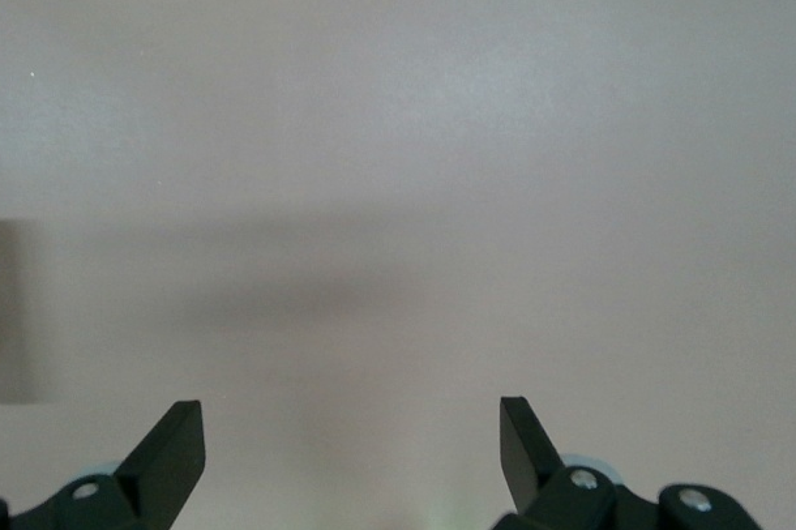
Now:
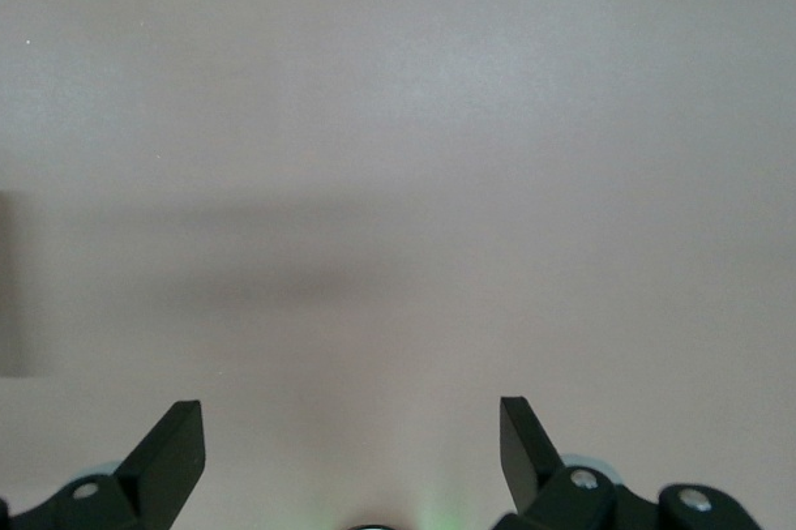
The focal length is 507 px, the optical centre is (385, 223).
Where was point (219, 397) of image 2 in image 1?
[224, 418]
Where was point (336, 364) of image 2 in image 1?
[339, 385]
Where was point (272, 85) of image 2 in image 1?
[269, 109]
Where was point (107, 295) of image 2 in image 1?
[111, 320]
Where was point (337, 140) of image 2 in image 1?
[335, 161]
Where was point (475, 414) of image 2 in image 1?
[481, 433]
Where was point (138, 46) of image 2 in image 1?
[139, 74]
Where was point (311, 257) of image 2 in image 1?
[312, 278]
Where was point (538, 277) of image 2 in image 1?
[540, 293]
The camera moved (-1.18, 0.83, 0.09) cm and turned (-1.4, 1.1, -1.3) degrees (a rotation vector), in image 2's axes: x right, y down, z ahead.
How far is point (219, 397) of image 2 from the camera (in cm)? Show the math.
In image 1: (224, 418)
Lens distortion: small
Without the rotation = (224, 418) rotated by (1.4, -1.1, 1.3) degrees = (210, 401)
Shift in x = 210 - 219 = -9 px, too small to triangulate
Estimated depth: about 68.4 cm
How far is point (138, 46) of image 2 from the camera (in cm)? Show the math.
In image 1: (139, 74)
Lens distortion: small
Without the rotation = (139, 74) rotated by (1.4, -1.1, 1.3) degrees = (129, 53)
Shift in x = 129 - 138 = -9 px, too small to triangulate
Estimated depth: about 59.4 cm
